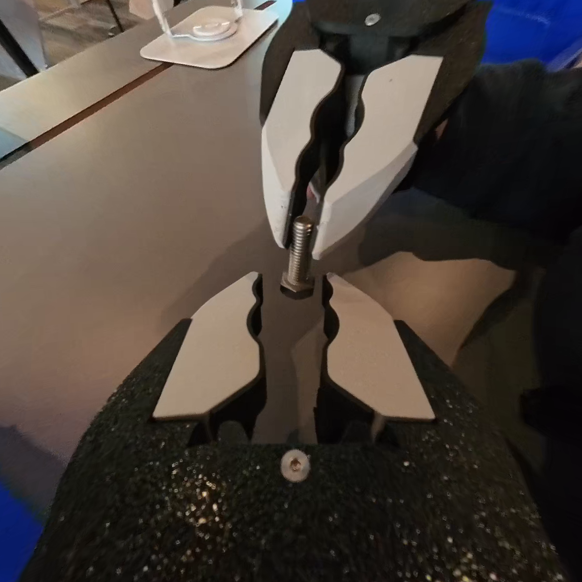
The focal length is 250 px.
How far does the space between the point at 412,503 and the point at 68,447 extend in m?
0.204

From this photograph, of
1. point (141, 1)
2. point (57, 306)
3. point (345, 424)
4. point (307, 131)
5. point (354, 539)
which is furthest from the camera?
point (141, 1)

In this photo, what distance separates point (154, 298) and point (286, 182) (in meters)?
0.158

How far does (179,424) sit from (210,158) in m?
0.295

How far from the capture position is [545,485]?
0.133 metres

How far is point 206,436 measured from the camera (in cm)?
6.5

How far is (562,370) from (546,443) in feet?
0.168

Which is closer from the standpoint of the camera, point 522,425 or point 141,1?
point 522,425

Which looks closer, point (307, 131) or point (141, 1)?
point (307, 131)

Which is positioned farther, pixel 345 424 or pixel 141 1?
pixel 141 1

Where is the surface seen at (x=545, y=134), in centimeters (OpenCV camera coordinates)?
(15.8, -9.7, 15.4)

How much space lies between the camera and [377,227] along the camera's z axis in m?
0.228

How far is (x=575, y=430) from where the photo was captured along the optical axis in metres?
0.114

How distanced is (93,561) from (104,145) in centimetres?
39.4

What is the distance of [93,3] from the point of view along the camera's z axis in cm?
266.9

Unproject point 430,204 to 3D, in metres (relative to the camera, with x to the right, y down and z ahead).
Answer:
(0.134, -0.083, 0.238)

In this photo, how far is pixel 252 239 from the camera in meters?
0.228

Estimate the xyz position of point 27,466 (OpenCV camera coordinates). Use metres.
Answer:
(-0.160, 0.107, 0.151)

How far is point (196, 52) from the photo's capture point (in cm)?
40.4

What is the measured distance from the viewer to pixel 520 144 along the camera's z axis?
0.159 metres

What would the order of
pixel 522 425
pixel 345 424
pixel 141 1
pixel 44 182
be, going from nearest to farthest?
1. pixel 345 424
2. pixel 522 425
3. pixel 44 182
4. pixel 141 1

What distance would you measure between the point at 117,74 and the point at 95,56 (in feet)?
0.292

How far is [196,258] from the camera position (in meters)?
0.220
